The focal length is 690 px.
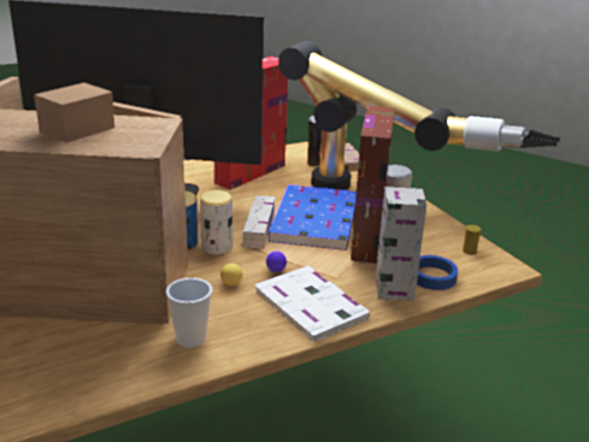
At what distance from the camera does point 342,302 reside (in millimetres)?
1278

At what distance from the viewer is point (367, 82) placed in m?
1.602

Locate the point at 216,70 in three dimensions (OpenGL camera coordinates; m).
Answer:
(-0.170, 0.326, -1.505)

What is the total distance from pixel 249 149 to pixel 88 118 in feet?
1.630

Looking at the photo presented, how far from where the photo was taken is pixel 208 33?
1469 millimetres

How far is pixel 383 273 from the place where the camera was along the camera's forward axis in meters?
1.292

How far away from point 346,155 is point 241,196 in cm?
35.0

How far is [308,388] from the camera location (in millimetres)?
2202

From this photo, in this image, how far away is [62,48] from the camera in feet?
4.977

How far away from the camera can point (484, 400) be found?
217.6 cm

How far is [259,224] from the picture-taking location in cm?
148.4

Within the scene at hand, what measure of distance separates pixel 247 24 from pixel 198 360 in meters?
0.714

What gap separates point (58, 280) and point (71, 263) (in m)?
0.044

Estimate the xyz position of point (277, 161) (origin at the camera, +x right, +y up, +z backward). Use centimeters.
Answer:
(-4.5, 15.7, -184.2)

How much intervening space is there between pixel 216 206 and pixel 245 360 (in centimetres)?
36.0

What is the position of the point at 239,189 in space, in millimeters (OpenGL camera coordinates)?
(-138, 78, -1733)

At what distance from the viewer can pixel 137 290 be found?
3.927 ft
